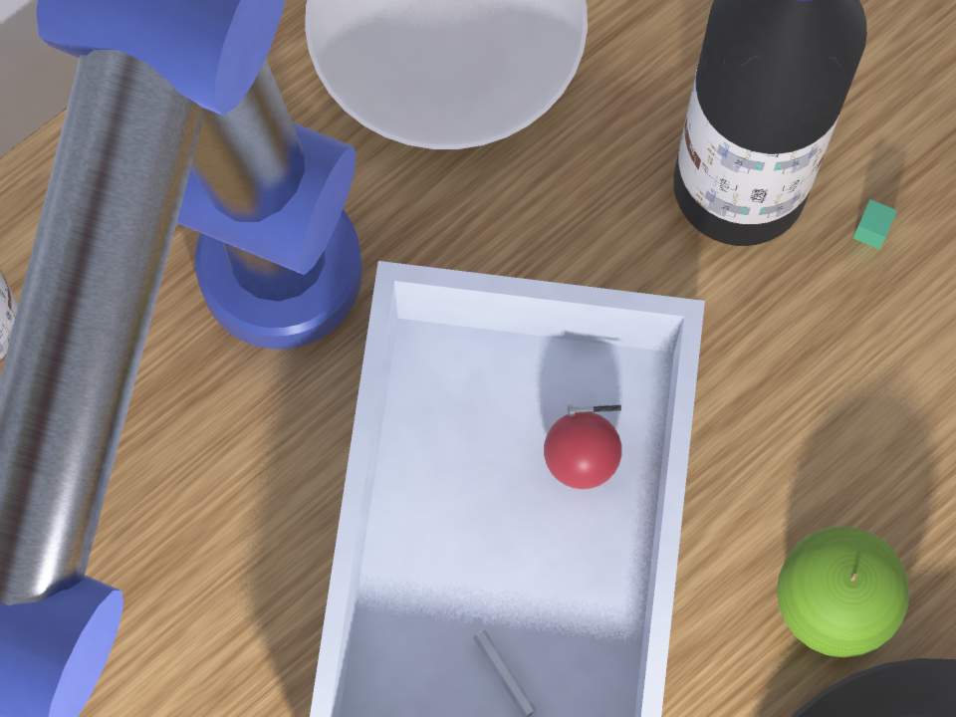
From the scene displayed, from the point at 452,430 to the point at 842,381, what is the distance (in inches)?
9.83

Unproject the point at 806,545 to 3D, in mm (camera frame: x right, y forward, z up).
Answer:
(195, 1367, -111)

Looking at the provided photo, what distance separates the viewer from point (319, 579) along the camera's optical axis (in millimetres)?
1417

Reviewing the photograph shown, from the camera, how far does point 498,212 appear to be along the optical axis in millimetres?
1489

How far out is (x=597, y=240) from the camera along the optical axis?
4.868 feet

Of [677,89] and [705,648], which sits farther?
[677,89]

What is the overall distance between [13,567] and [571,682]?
0.445m

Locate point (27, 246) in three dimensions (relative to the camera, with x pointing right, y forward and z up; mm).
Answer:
(-291, 1481, 72)

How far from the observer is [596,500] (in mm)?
1429

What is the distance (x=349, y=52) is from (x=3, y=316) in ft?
0.938

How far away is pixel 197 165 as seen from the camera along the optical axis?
3.924 feet

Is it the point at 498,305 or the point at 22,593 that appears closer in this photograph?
the point at 22,593

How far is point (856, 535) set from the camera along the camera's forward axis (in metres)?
1.364

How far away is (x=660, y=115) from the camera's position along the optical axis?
1510 mm

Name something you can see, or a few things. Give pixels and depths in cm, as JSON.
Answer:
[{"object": "bolt", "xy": [592, 409], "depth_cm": 140.3}]

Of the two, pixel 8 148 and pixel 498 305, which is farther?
pixel 8 148

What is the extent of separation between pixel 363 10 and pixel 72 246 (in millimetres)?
541

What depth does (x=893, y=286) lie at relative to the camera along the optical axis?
147.5 centimetres
